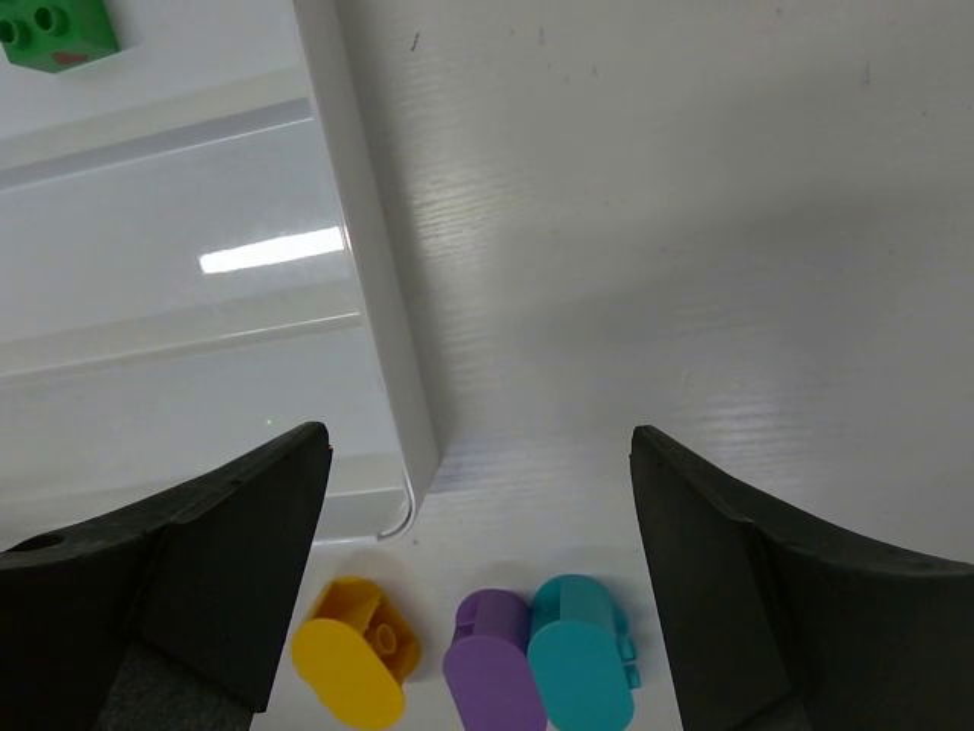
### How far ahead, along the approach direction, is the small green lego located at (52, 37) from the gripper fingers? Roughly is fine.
Still 142mm.

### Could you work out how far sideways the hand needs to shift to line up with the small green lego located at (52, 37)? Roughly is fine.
Around 155mm left.

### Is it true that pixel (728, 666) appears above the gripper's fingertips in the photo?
No.

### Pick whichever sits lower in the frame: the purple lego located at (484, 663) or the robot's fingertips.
In the frame, the purple lego located at (484, 663) appears lower than the robot's fingertips.

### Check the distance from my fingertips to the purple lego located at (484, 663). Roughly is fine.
About 151mm from the purple lego located at (484, 663).

